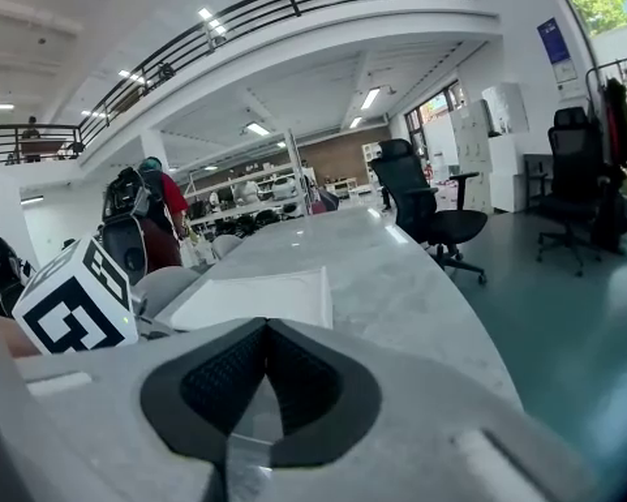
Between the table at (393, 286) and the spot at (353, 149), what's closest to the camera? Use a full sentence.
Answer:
When the table at (393, 286) and the spot at (353, 149) are compared by distance to the camera, the closer is the table at (393, 286).
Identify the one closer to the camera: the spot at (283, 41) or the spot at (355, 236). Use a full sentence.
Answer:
From the camera's viewpoint, the closer of the spot at (283, 41) and the spot at (355, 236) is the spot at (355, 236).
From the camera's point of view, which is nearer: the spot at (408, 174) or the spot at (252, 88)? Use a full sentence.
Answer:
Of the spot at (408, 174) and the spot at (252, 88), the one in front from the camera's view is the spot at (408, 174).
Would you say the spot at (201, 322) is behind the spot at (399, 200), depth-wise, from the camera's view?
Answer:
No.
